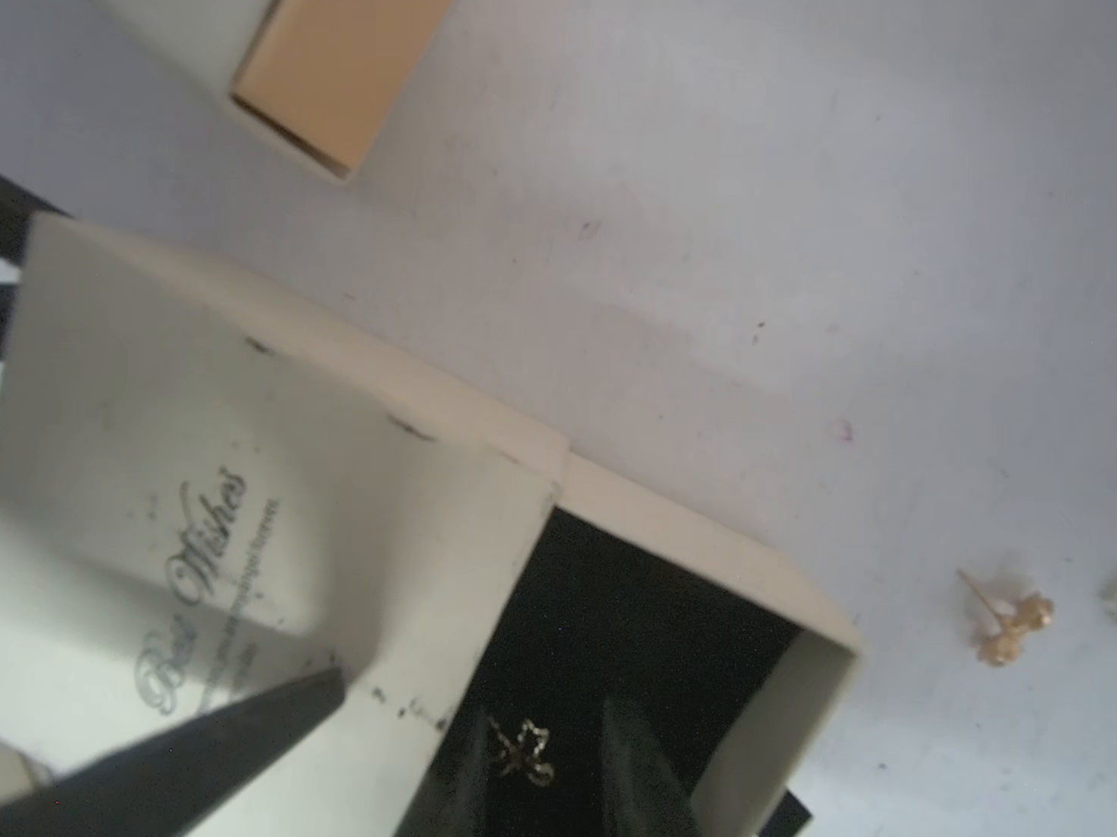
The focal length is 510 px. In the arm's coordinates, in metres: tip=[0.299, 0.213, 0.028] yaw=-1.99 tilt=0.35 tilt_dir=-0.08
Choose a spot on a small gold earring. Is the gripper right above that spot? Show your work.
Small gold earring: pixel (523, 752)
Where the gripper would land: (523, 679)
Offset right in the image ~ 0.000 m
Offset up in the image ~ -0.015 m
Image right, in the arm's axes = (cos(yaw), sin(yaw)) = (cos(-1.99), sin(-1.99)) = (-0.407, -0.913)
Image up, in the arm's axes = (-sin(yaw), cos(yaw)) = (0.913, -0.407)
Move = offset right * image right + offset up * image up = 0.000 * (-0.407, -0.913) + (-0.015) * (0.913, -0.407) = (-0.014, 0.006) m
New position = tip + move = (0.299, 0.213) + (-0.014, 0.006) = (0.285, 0.219) m
Length of the move = sqrt((-0.014)**2 + 0.006**2) = 0.015 m
Lined up (within 0.02 m)? 0.015 < 0.02, so yes
